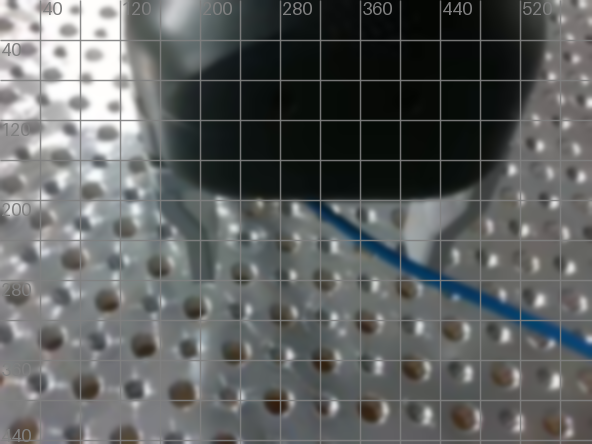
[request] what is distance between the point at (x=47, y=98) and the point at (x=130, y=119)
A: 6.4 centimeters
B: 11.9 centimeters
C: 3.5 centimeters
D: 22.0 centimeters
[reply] C
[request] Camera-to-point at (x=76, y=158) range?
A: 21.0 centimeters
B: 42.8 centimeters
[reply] A
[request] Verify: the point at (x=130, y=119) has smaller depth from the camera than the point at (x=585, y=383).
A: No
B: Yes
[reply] A
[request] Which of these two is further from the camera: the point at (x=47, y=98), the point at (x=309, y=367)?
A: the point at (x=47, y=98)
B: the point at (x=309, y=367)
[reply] A
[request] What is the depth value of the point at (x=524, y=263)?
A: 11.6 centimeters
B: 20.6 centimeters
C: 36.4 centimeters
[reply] B
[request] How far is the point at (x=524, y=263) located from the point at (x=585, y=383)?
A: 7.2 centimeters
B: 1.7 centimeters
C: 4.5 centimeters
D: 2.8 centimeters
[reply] C
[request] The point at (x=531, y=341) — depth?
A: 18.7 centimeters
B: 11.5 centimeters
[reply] A
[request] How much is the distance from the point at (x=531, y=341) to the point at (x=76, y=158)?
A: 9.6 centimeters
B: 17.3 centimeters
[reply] B
